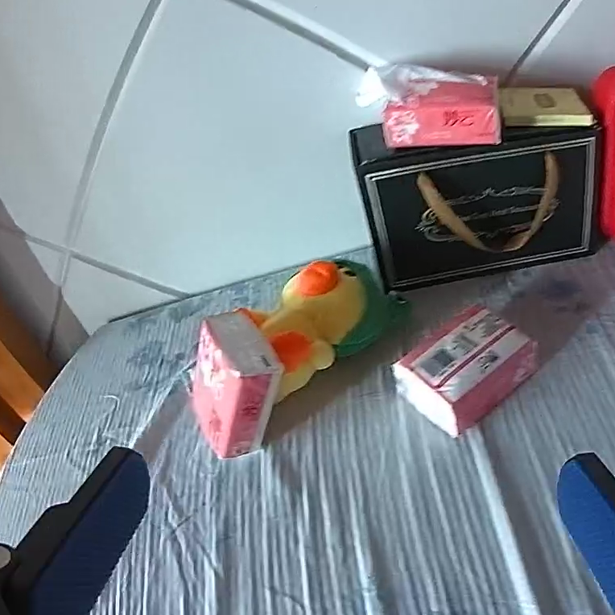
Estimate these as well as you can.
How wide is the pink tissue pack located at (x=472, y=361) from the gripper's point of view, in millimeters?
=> Best guess: 118 millimeters.
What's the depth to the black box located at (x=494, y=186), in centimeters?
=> Looks like 50.6 centimeters.
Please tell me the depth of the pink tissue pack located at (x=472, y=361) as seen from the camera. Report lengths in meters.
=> It's roughly 0.433 meters from the lens.
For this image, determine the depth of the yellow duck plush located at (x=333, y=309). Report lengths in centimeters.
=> About 49.1 centimeters from the camera.
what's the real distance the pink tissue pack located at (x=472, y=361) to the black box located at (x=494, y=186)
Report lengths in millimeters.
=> Best guess: 197 millimeters.
